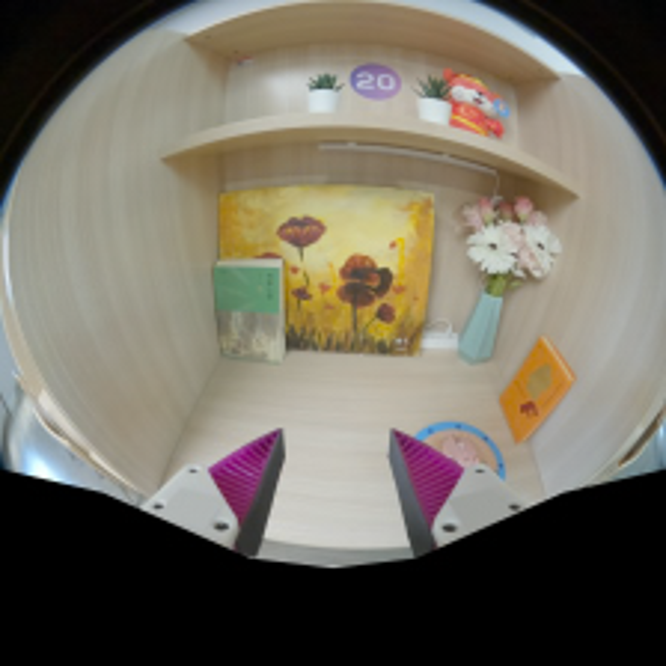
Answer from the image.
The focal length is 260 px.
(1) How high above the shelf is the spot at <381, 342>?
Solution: 44 millimeters.
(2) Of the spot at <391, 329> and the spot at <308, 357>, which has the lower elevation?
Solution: The spot at <308, 357>.
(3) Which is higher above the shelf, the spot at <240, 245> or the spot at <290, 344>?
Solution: The spot at <240, 245>.
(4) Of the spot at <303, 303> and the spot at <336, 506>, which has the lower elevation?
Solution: The spot at <336, 506>.
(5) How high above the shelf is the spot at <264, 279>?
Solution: 202 millimeters.
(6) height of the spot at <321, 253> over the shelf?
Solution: 245 millimeters.
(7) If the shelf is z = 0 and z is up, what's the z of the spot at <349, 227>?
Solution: 304 millimeters.
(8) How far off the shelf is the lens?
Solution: 430 millimeters.
